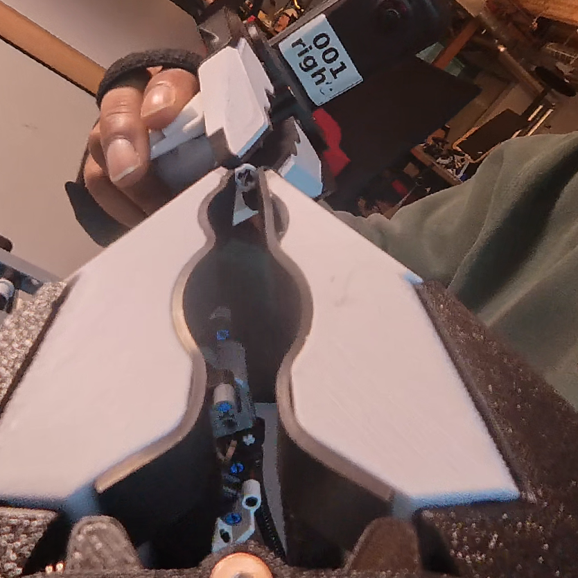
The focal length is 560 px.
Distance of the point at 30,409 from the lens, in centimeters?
About 7.4 centimeters.

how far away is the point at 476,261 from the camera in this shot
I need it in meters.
About 0.389 meters.

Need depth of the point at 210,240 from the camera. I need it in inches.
About 4.2 inches.

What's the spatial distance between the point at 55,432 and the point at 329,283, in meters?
About 0.049 meters.

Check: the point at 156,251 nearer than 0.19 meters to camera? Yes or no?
Yes.

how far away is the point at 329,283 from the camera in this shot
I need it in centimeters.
About 9.8 centimeters.

